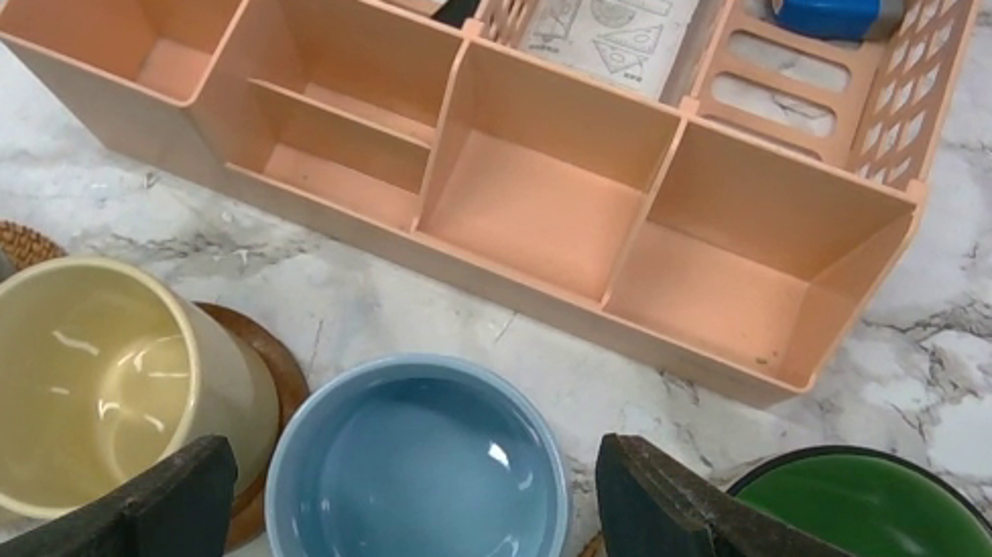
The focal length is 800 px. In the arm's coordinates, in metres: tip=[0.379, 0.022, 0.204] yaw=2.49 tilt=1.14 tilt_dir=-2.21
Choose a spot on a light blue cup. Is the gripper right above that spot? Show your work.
Light blue cup: pixel (417, 494)
Spot straight below the gripper: (442, 509)
Offset right in the picture ≈ -0.010 m
Offset up in the picture ≈ 0.005 m
Picture right, in the arm's axes = (cos(yaw), sin(yaw)) = (cos(2.49), sin(2.49)) = (-0.795, 0.606)
Picture up, in the arm's axes = (-sin(yaw), cos(yaw)) = (-0.606, -0.795)
Move = offset right × picture right + offset up × picture up = -0.010 × (-0.795, 0.606) + 0.005 × (-0.606, -0.795) = (0.005, -0.010) m
Target = tip + move = (0.379, 0.022) + (0.005, -0.010) = (0.384, 0.012) m
Distance to move = √(0.005² + (-0.010)²) = 0.011 m
Lined up (within 0.02 m)? 0.011 < 0.02, so yes
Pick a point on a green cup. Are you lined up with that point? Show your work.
Green cup: pixel (864, 501)
Spot straight below the gripper: (442, 509)
Offset right in the picture ≈ 0.133 m
Offset up in the picture ≈ -0.004 m
Picture right, in the arm's axes = (cos(yaw), sin(yaw)) = (cos(2.49), sin(2.49)) = (-0.795, 0.606)
Picture up, in the arm's axes = (-sin(yaw), cos(yaw)) = (-0.606, -0.795)
Move = offset right × picture right + offset up × picture up = 0.133 × (-0.795, 0.606) + (-0.004) × (-0.606, -0.795) = (-0.103, 0.084) m
Target = tip + move = (0.379, 0.022) + (-0.103, 0.084) = (0.276, 0.106) m
Distance to move = √((-0.103)² + 0.084²) = 0.133 m
Lined up (within 0.02 m)? 0.133 ≥ 0.02, so no
